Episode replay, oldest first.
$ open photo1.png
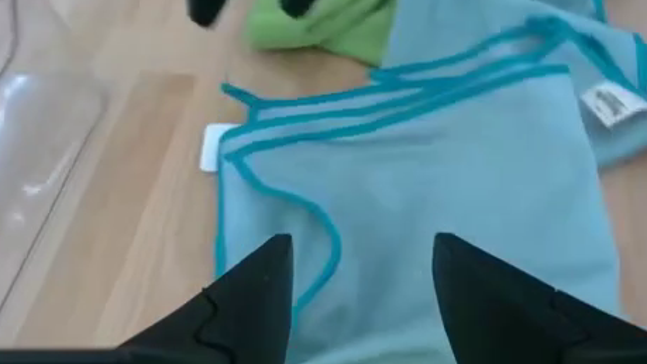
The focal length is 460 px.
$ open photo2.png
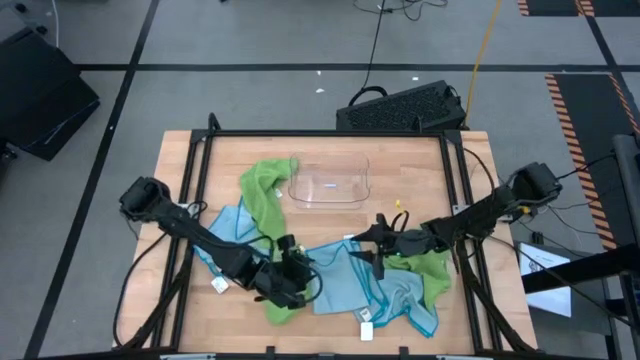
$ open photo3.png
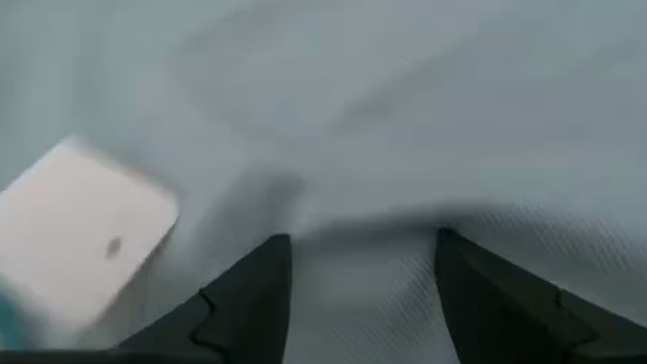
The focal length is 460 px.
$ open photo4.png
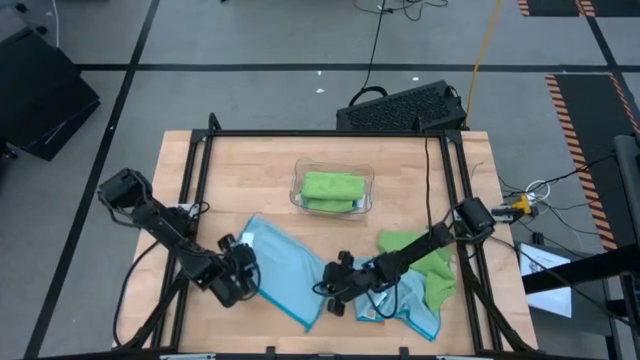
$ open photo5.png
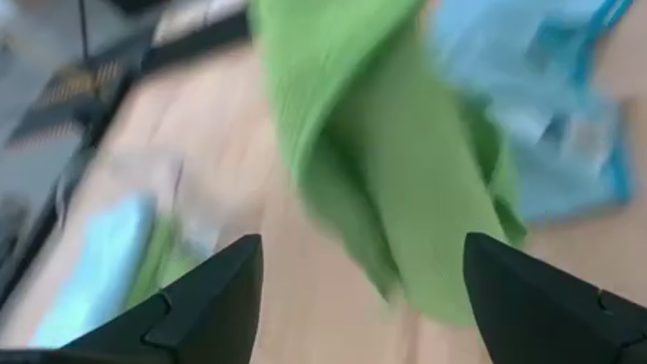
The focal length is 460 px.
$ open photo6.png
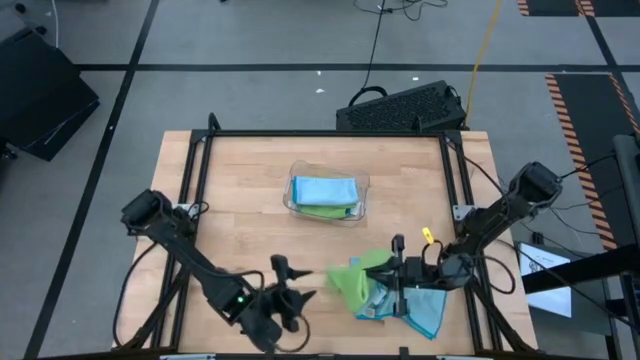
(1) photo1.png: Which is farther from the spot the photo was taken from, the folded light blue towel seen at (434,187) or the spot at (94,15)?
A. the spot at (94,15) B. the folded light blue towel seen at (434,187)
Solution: A
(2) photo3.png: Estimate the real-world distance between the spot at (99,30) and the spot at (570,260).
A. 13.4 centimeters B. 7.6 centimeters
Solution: A
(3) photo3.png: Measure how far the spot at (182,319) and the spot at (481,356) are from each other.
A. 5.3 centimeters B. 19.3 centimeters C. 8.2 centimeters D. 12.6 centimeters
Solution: A
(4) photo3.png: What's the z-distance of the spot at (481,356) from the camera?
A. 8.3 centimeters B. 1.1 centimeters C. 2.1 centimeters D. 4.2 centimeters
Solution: A
